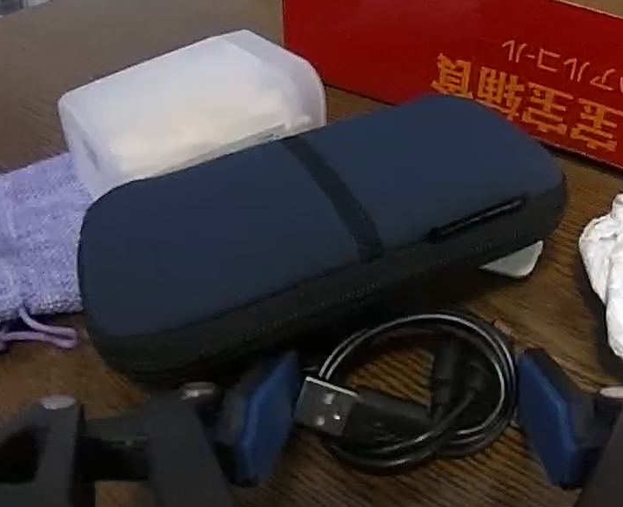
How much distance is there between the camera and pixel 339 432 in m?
0.145

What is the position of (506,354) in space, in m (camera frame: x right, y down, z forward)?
(0.045, 0.024, 0.147)

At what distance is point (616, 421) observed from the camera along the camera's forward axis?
8.4 centimetres

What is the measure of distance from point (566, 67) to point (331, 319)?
0.151 metres

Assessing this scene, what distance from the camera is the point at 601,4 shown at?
40.9cm

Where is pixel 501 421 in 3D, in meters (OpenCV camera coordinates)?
(0.044, 0.040, 0.146)

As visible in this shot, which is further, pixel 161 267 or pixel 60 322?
pixel 60 322

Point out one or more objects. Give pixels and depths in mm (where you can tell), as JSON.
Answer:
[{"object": "navy zip case", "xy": [313, 217], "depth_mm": 165}, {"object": "coiled black USB cable", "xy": [408, 406]}]

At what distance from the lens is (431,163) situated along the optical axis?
0.179m

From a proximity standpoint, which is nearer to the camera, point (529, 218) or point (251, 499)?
point (251, 499)

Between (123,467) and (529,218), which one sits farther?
(529,218)

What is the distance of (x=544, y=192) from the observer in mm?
174

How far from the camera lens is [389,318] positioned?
17.0cm

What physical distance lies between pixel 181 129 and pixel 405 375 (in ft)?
0.363

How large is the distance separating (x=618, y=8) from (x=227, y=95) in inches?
12.95

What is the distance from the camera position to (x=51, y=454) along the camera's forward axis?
0.079 metres

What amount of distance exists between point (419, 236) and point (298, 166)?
0.135ft

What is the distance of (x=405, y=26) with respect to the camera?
0.269 meters
